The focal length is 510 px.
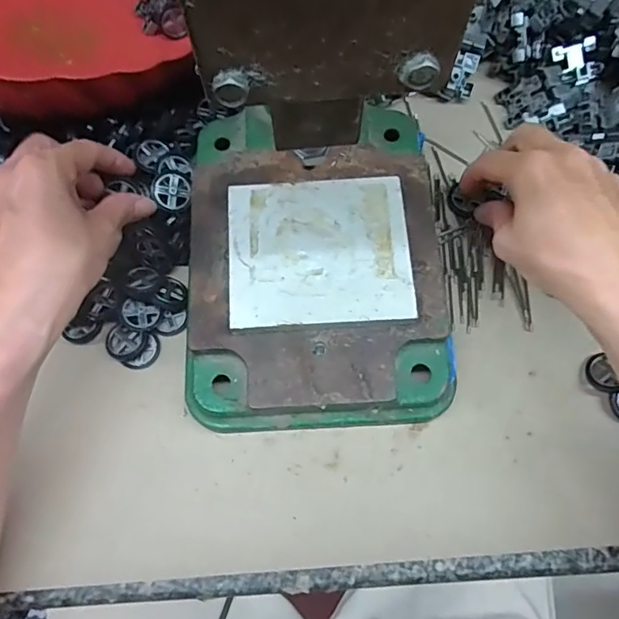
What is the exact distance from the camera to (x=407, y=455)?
31.4 centimetres

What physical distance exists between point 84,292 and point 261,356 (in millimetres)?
102

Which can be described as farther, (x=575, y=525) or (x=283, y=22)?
(x=575, y=525)

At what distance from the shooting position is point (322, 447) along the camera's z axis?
316 mm

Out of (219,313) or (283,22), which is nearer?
(283,22)

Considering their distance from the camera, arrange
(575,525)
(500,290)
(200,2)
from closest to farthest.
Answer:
(200,2) < (575,525) < (500,290)

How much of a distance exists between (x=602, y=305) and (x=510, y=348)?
0.095 meters

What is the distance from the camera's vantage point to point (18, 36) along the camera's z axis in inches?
14.91

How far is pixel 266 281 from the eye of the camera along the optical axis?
298 mm

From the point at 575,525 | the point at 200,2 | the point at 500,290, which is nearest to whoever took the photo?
the point at 200,2

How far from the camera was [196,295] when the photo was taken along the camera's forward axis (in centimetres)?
30.6

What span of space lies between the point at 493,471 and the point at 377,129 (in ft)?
0.789

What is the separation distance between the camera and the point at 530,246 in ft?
0.886

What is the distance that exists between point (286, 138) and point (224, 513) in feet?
0.732

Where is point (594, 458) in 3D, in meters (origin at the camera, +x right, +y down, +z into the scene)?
(0.172, 0.090, 0.308)

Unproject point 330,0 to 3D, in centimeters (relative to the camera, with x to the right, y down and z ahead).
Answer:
(0.5, -7.8, 12.8)

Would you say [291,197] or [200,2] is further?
[291,197]

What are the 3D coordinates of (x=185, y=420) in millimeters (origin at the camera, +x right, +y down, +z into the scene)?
(-78, 70, 323)

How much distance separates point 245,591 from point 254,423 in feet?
0.309

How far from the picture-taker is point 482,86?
402 millimetres

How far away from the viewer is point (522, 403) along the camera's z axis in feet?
1.060

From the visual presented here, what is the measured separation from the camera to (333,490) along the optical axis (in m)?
0.308

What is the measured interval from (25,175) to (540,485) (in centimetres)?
33.7
